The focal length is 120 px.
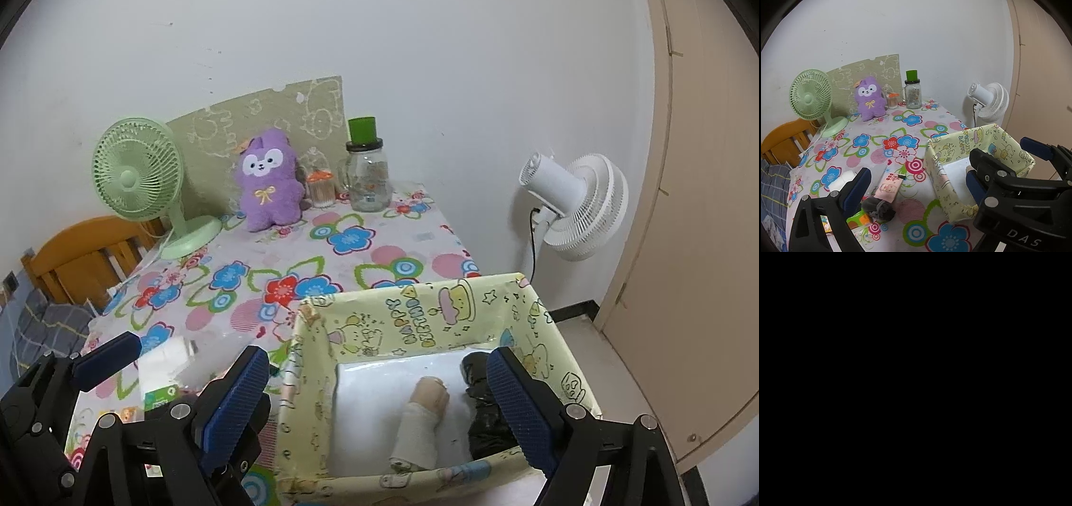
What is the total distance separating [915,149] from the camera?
1.178 ft

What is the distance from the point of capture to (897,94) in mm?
551

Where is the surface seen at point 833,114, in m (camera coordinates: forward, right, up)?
(0.577, -0.501, 0.125)

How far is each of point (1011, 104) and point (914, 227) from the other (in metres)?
1.298

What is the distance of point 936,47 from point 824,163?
796 millimetres

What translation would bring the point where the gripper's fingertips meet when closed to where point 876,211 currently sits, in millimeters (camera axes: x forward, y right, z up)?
(47, -76, -105)

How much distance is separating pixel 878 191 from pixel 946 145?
17.4 centimetres

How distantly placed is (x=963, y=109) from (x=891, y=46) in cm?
68.6

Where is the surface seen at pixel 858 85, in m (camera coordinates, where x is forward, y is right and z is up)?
(0.506, -0.297, 0.249)

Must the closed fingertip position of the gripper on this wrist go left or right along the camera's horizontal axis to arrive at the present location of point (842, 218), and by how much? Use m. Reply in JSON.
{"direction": "left", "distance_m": 0.044}

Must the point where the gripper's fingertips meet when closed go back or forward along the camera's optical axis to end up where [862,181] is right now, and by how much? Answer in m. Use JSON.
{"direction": "back", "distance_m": 0.037}

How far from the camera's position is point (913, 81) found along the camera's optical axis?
507 millimetres

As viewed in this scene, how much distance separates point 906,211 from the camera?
0.210 metres

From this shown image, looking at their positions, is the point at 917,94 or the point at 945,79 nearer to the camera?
the point at 917,94

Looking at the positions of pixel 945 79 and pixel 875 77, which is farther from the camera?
pixel 945 79

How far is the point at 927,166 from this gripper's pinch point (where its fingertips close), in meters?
0.131

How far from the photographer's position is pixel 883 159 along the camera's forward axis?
33.3 centimetres

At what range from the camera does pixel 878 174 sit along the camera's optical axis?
0.291m

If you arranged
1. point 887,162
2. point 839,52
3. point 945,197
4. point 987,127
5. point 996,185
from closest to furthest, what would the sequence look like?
point 996,185, point 945,197, point 987,127, point 887,162, point 839,52

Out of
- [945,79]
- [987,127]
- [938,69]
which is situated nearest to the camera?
[987,127]

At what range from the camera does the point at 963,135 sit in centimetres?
24.8

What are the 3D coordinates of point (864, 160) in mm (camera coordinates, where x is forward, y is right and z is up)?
(332, -163, -75)

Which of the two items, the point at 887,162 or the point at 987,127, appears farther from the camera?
the point at 887,162

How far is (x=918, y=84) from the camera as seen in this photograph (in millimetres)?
527

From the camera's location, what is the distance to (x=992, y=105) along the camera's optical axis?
0.627 meters

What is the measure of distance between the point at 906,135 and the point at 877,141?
10.8 cm

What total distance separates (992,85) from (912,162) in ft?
2.465
